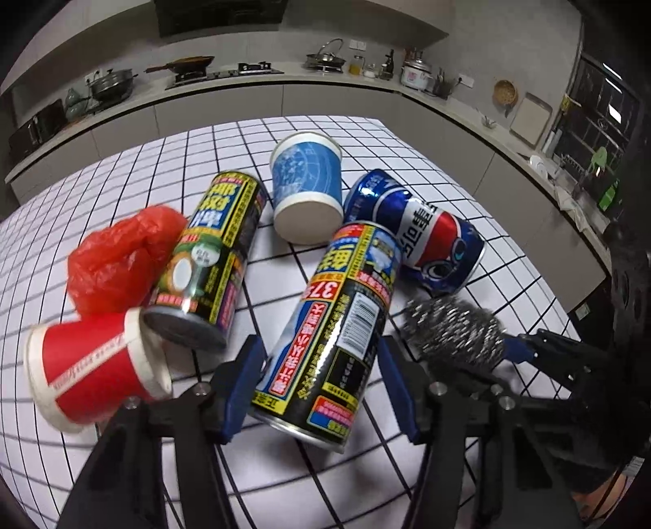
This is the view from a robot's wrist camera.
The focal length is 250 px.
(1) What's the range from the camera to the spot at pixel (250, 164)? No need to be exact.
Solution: 28 cm
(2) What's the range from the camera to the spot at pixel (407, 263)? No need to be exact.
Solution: 17 cm
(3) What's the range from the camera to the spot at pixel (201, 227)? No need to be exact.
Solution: 14 cm
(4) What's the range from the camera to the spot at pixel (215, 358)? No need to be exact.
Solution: 14 cm
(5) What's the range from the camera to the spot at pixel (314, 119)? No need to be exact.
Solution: 41 cm
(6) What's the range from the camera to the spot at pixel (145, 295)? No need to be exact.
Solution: 14 cm
